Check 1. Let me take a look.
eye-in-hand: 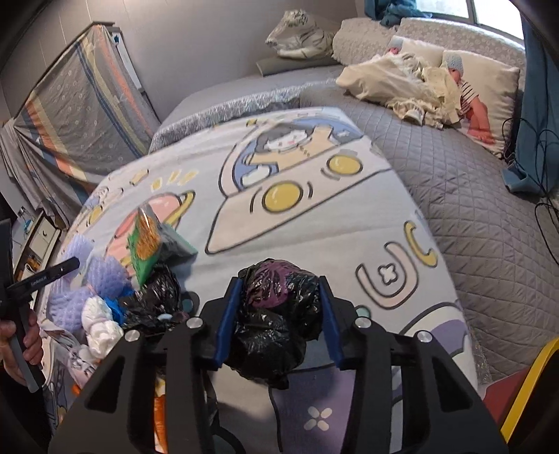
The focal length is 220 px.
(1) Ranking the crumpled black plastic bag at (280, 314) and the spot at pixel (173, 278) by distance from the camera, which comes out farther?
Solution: The spot at pixel (173, 278).
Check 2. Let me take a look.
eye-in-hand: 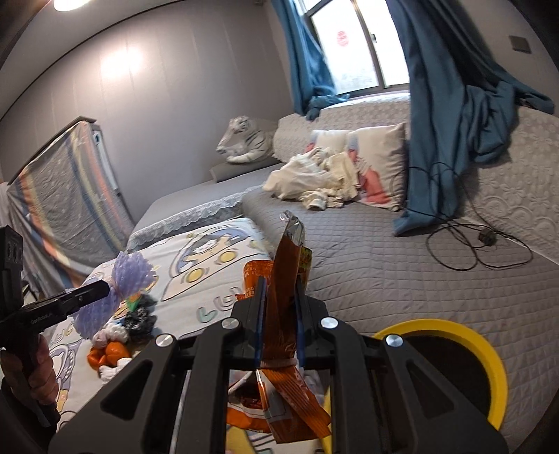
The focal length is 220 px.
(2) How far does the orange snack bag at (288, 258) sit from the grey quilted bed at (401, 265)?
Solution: 20.9 inches.
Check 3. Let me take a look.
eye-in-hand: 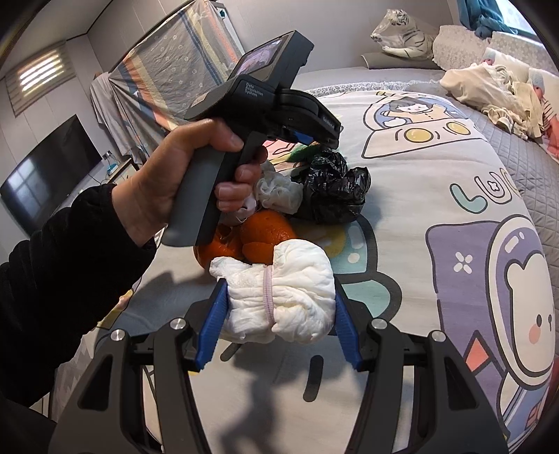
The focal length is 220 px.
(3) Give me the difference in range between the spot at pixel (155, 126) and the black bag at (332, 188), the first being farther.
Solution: 70.1 inches.
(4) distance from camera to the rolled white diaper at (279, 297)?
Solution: 4.0 inches.
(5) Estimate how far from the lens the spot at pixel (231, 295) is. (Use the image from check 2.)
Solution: 15.0 inches.
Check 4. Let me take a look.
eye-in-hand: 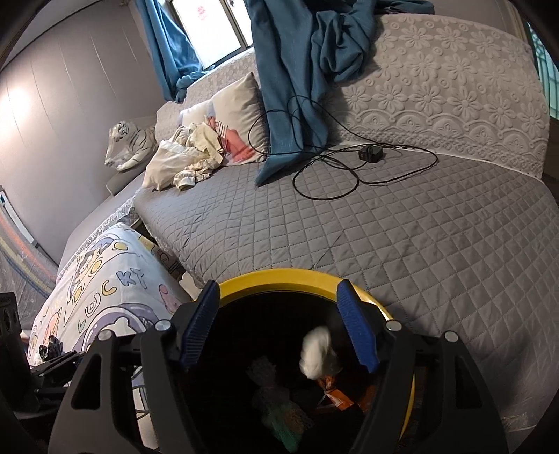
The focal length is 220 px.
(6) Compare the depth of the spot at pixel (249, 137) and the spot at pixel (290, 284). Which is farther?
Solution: The spot at pixel (249, 137).
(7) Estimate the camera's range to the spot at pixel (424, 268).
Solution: 11.1 inches.
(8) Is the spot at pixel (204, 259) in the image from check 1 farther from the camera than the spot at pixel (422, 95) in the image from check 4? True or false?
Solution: False.
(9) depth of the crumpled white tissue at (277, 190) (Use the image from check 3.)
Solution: 7.4 inches.
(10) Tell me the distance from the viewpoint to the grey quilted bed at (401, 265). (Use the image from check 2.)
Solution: 20.0 inches.
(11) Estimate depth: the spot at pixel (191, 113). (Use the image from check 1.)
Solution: 43.9 inches.
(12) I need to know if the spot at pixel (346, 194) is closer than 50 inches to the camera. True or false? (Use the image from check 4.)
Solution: True.
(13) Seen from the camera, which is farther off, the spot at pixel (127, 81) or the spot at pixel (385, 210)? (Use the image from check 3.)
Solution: The spot at pixel (127, 81).
